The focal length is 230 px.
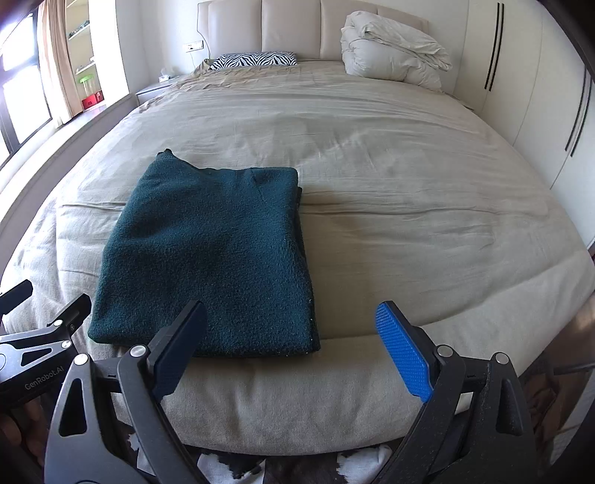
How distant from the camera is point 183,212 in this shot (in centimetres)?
26.3

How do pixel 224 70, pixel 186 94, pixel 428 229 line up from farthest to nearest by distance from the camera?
pixel 224 70 → pixel 186 94 → pixel 428 229

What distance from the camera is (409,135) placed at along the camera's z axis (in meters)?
0.496

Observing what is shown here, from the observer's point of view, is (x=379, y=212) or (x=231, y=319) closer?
(x=231, y=319)

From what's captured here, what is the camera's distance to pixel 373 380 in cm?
17.3

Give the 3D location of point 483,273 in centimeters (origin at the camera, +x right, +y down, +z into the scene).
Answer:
(26.6, 4.5, 23.6)

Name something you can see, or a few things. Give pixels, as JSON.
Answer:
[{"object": "black-and-white rug", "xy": [282, 465]}]

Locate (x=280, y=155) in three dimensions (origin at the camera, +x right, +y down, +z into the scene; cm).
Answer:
(-2.1, -15.8, 40.6)

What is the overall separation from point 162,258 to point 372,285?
0.751 ft

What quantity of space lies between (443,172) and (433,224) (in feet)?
0.621

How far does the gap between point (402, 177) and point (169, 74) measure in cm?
231.4

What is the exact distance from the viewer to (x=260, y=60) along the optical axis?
119.6 centimetres

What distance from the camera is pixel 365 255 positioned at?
10.59 inches

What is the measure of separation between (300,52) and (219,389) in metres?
1.936

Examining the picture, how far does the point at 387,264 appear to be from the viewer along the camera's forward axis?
0.261m

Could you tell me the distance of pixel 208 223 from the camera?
10.01 inches

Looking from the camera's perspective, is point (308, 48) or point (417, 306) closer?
point (417, 306)

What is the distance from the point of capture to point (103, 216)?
0.294 m
